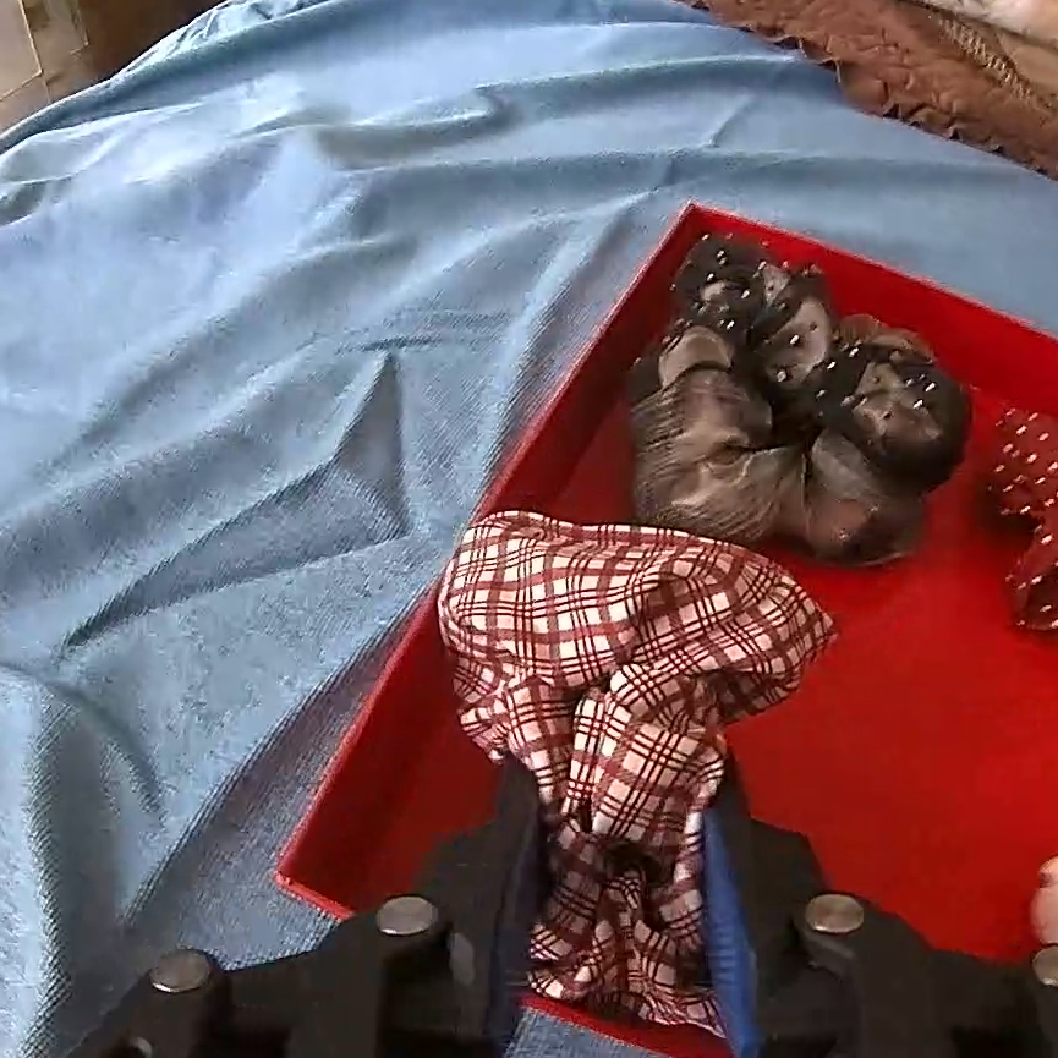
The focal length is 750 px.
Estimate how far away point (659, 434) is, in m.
0.18
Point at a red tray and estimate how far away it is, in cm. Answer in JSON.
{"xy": [936, 760], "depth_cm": 16.9}
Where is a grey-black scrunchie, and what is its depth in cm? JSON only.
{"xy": [789, 417], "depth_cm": 18.1}
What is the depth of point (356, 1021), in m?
0.06
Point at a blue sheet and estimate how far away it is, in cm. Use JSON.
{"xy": [141, 442], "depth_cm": 20.2}
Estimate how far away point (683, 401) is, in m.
0.18
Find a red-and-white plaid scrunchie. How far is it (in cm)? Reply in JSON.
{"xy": [630, 637], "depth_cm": 10.9}
